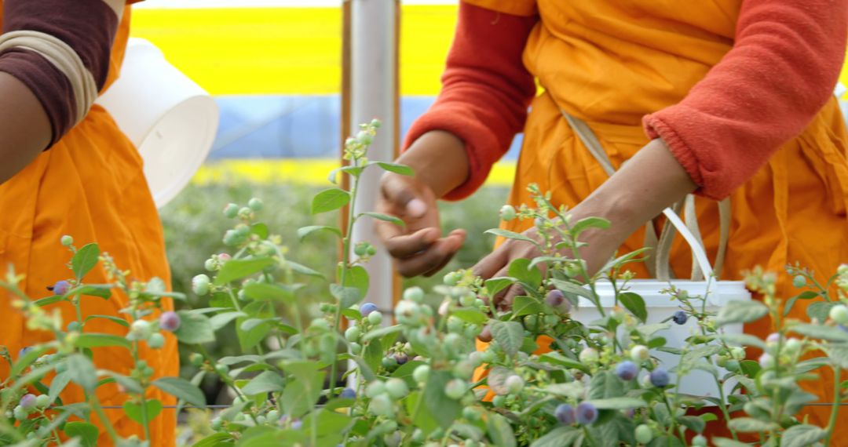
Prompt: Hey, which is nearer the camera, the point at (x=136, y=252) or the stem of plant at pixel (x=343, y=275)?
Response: the stem of plant at pixel (x=343, y=275)

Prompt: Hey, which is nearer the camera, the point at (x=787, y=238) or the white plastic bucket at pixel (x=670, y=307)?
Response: the white plastic bucket at pixel (x=670, y=307)

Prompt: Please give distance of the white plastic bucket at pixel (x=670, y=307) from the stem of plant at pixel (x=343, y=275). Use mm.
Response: 403 millimeters

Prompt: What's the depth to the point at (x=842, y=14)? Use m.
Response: 1.838 meters

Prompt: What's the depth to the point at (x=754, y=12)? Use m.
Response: 1.817 meters

